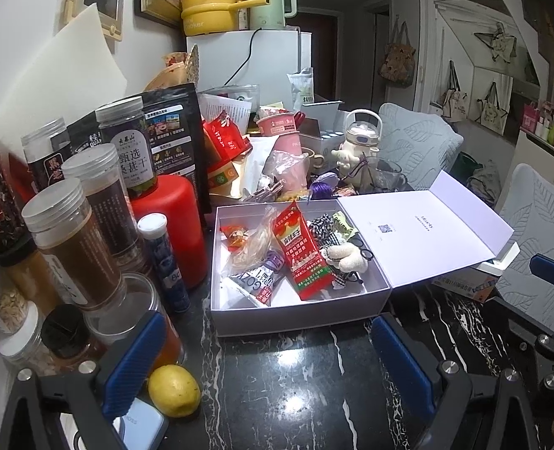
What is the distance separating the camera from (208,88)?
3.036 feet

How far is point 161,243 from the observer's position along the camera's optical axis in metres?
0.256

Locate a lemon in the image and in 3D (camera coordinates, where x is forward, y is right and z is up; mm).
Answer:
(173, 390), at (190, -97, -158)

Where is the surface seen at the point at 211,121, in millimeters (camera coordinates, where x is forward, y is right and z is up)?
(576, -158, 258)

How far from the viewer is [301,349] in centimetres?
28.6

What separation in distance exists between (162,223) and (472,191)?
2.206 m

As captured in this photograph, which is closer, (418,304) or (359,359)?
(359,359)

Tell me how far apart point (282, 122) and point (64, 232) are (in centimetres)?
46.2

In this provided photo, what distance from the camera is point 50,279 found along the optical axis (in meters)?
0.202

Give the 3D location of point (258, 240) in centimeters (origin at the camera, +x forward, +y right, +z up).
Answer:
(35.8, -2.6, -2.2)

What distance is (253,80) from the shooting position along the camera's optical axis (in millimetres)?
931

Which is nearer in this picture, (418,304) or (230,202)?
(418,304)

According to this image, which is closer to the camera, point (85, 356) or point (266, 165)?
point (85, 356)

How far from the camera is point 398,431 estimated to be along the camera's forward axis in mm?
188

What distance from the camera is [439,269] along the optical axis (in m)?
0.303

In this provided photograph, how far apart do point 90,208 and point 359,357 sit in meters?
0.330

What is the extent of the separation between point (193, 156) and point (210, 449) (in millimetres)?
409

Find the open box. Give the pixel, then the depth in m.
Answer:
(300, 315), 0.289 m

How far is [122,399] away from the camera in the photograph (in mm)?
58
